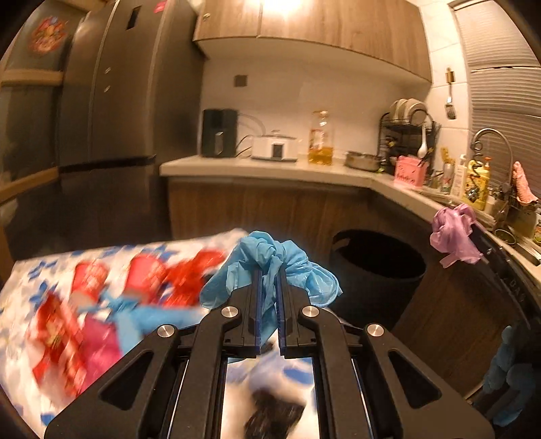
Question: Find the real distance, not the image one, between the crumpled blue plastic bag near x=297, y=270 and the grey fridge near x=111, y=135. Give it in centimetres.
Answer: 98.0 cm

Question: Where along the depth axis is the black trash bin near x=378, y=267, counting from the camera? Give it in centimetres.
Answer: 49.8 cm

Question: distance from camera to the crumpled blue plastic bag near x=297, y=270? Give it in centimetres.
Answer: 12.5 cm

